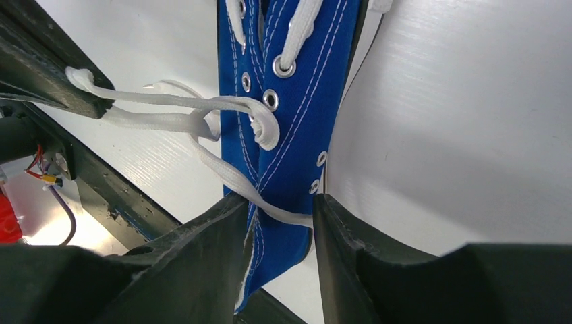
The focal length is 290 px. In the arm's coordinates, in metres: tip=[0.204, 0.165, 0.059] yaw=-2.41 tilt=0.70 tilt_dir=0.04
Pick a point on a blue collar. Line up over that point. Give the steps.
Blue collar: pixel (287, 168)
Going straight down, the gripper lands at: (278, 196)
Offset right in the image ≈ 0.005 m
Offset up in the image ≈ 0.018 m
Image right, in the arm's axes = (cos(yaw), sin(yaw)) = (cos(-2.41), sin(-2.41)) = (-0.744, -0.668)
Image up, in the arm's axes = (-sin(yaw), cos(yaw)) = (0.668, -0.744)
Move = offset right · image right + offset up · image up = 0.005 · (-0.744, -0.668) + 0.018 · (0.668, -0.744) = (0.008, -0.017) m
Target = tip + move = (0.204, 0.165) + (0.008, -0.017) = (0.212, 0.148) m
Distance to move = √(0.008² + (-0.017)²) = 0.019 m
Lined up before moving (within 0.02 m)? 0.019 < 0.02, so yes
